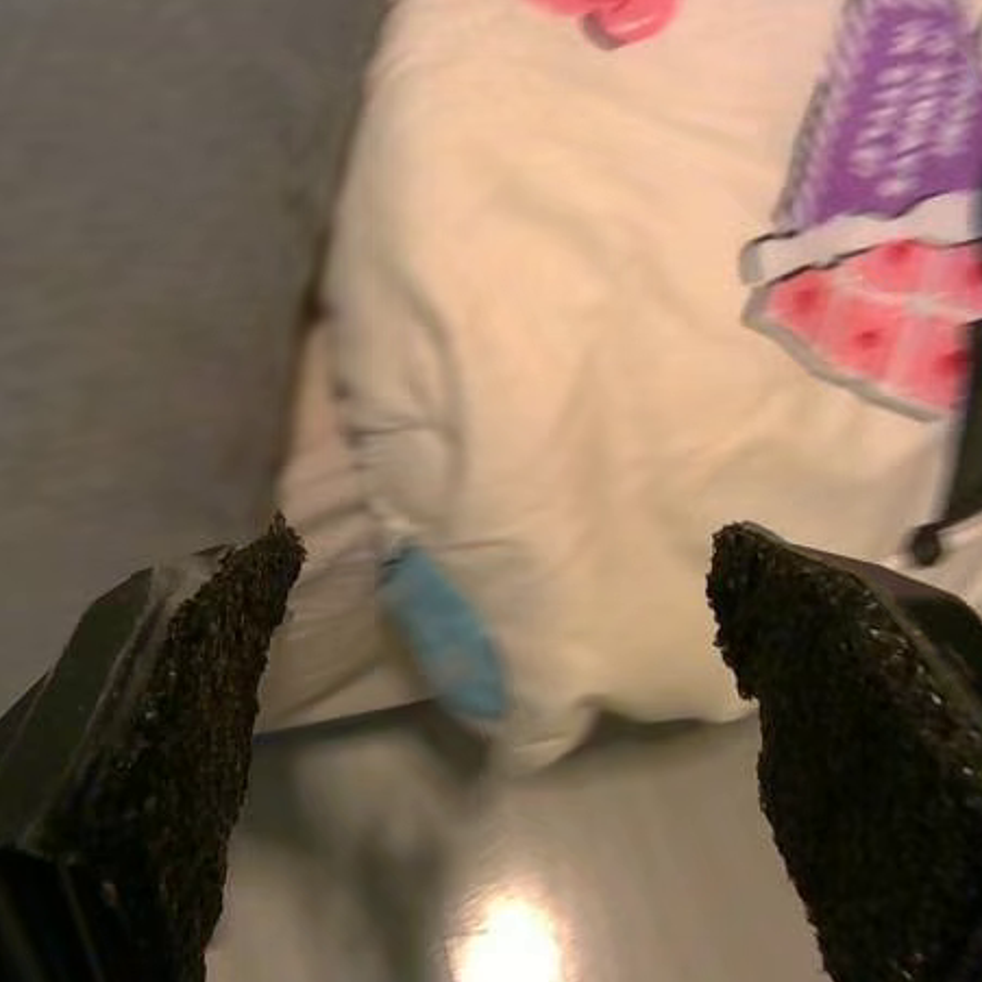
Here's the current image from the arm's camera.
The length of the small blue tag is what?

Looks like 7.5 cm.

